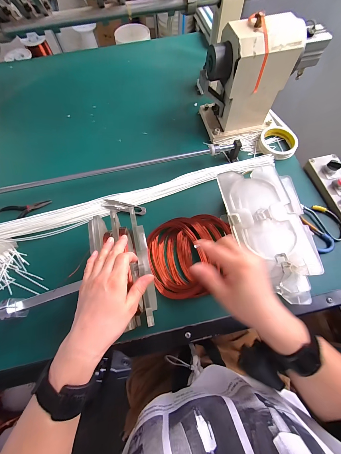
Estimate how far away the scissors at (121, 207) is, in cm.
45.8
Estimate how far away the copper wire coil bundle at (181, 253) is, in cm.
39.7
